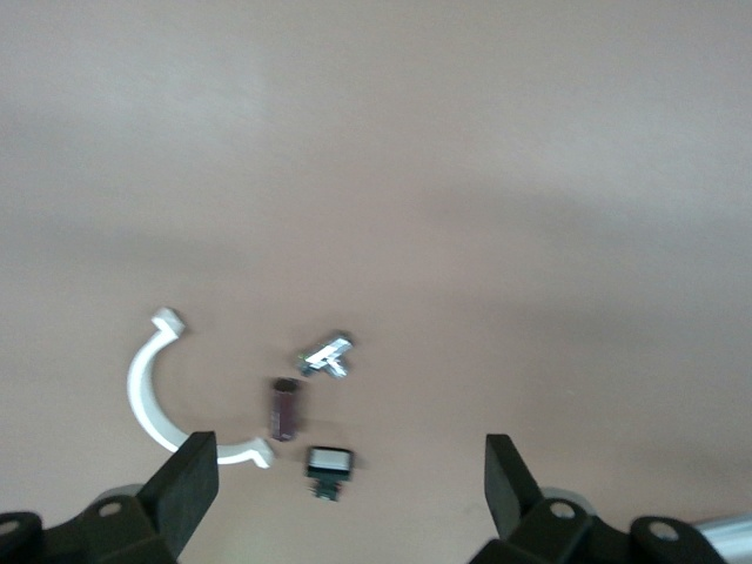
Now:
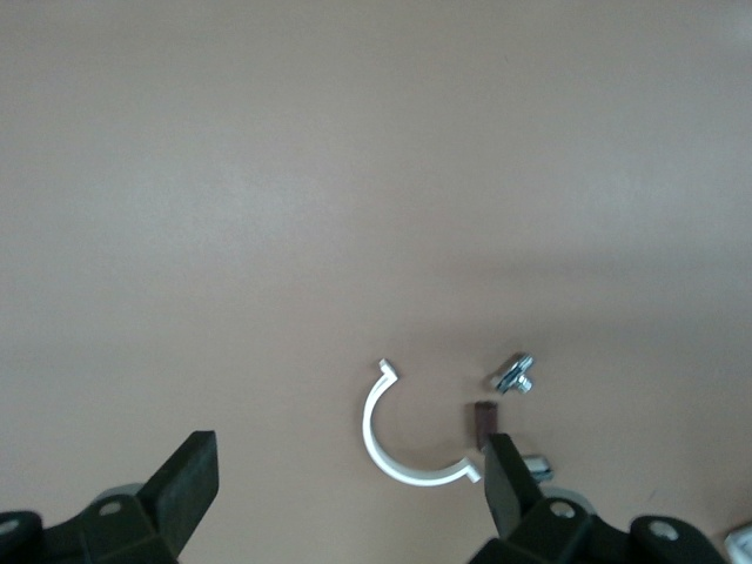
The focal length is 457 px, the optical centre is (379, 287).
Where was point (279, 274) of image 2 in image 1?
[36, 173]
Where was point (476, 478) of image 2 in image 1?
[263, 464]
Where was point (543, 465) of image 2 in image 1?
[345, 462]
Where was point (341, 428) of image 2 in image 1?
[113, 378]
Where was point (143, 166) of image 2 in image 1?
out of view
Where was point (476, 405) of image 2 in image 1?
[278, 382]
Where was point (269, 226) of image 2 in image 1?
[22, 102]
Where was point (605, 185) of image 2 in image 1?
[486, 137]
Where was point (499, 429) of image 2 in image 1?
[304, 413]
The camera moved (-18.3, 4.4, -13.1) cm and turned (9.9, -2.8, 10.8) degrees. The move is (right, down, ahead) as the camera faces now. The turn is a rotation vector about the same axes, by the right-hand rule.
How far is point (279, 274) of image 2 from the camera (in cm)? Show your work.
Match in image 1: (36, 173)
Lens distortion: small
Corrected for the turn = (36, 173) rotated by (-9.9, 2.8, -10.8) degrees = (67, 317)
Disparity in x = 67 - 279 = -212 px
Pixels from centre = 67 - 379 = -312 px
Depth = (focal length * move right - pixels from centre * move ahead) / disparity = (457 * (-18.3) - (-312) * (-13.1)) / (-212) = (-8363.1 - 4087.2) / (-212) = -12450.3 / (-212) = 58.7 cm
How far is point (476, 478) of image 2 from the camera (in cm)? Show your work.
Match in image 1: (263, 464)
Lens distortion: small
Corrected for the turn = (263, 464) rotated by (-9.9, 2.8, -10.8) degrees = (323, 578)
Disparity in x = 323 - 476 = -153 px
Pixels from centre = 323 - 379 = -56 px
Depth = (focal length * move right - pixels from centre * move ahead) / disparity = (457 * (-18.3) - (-56) * (-13.1)) / (-153) = (-8363.1 - 733.6) / (-153) = -9096.7 / (-153) = 59.5 cm
